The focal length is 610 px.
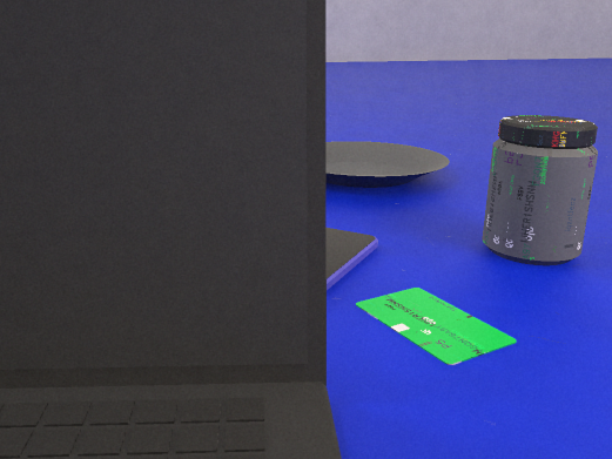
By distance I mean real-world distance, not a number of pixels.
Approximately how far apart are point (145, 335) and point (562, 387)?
208 mm

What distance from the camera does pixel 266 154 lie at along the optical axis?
280 millimetres

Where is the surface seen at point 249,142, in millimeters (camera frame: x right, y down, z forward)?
(-26, -40, 279)

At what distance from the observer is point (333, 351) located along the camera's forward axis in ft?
1.116

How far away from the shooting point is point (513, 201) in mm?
459

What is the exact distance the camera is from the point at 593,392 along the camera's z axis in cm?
30.9

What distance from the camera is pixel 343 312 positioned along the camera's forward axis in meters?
0.386

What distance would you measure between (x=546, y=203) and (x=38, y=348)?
351 millimetres

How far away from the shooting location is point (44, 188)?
10.72 inches

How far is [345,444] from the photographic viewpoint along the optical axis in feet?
0.873

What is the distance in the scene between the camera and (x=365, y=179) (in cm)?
64.9

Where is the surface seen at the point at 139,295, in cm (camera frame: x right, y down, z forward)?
(-7.7, 3.0, 27.9)

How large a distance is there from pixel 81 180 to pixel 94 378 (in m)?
0.092
